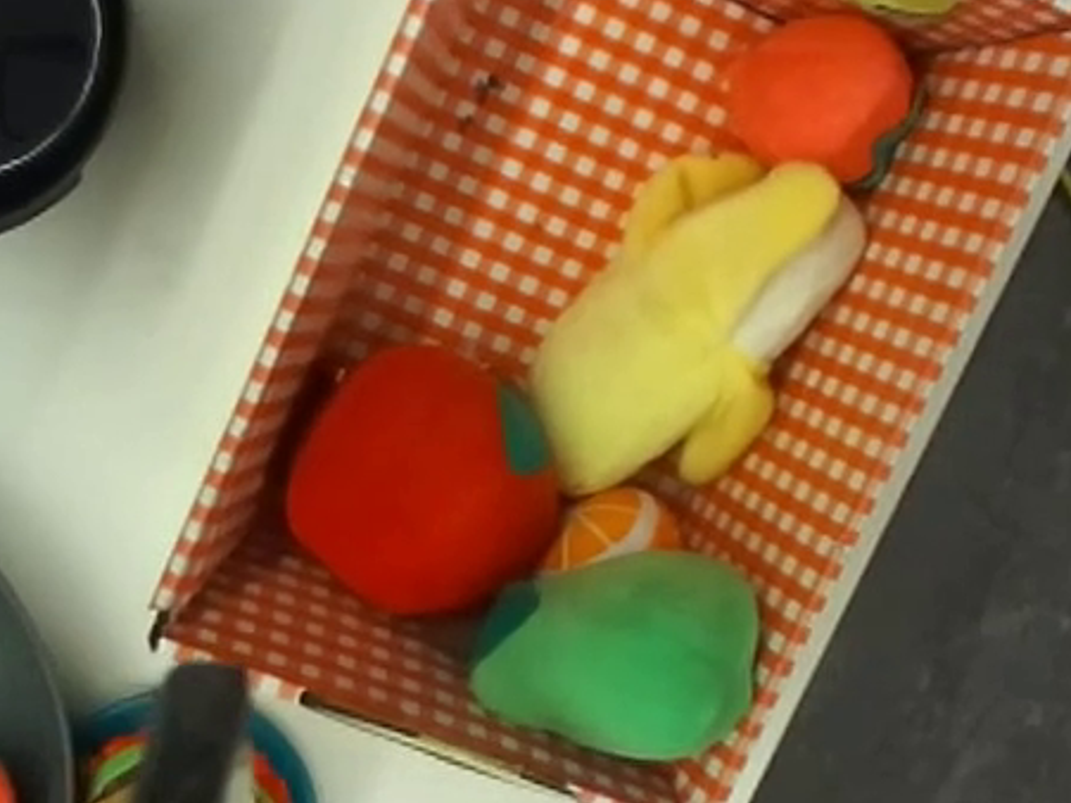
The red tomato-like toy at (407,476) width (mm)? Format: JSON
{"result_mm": 78}

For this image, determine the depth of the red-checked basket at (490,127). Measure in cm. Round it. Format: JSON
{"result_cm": 56}

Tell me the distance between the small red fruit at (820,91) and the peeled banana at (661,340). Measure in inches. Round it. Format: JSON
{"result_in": 3}

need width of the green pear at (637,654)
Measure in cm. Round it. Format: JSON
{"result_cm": 6}

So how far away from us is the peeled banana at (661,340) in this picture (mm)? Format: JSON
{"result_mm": 522}

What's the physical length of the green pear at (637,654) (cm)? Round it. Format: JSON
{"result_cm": 8}

